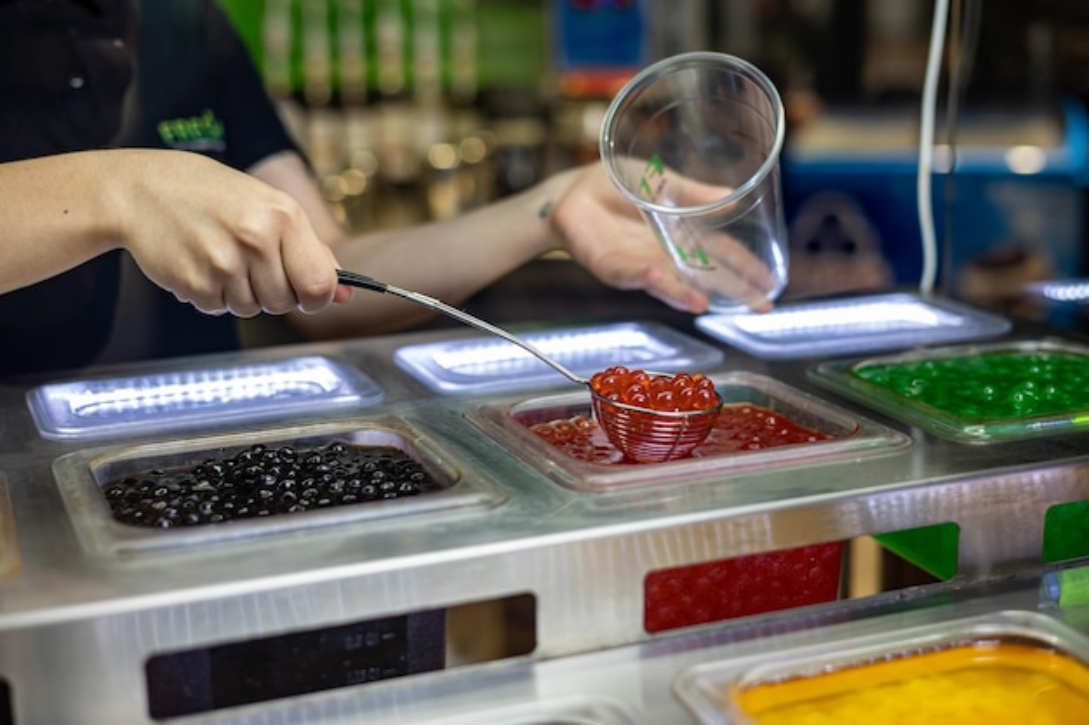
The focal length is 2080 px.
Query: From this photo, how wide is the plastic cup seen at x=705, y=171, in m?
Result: 0.081 m
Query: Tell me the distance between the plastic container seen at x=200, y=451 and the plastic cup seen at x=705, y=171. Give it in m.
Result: 0.307 m
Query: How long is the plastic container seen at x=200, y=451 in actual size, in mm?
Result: 186 mm
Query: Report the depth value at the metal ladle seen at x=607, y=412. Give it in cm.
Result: 94.2 cm
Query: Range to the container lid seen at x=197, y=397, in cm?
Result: 104.7 cm
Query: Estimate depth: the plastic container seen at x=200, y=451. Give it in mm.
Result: 956 mm
